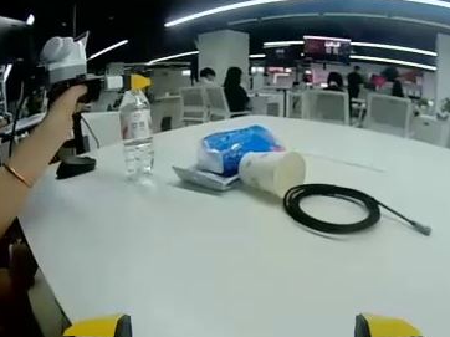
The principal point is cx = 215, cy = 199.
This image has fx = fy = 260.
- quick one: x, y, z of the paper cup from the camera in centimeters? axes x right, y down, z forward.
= [4.8, -3.9, 35.9]
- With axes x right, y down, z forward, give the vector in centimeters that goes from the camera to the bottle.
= [-17.9, -16.8, 42.2]
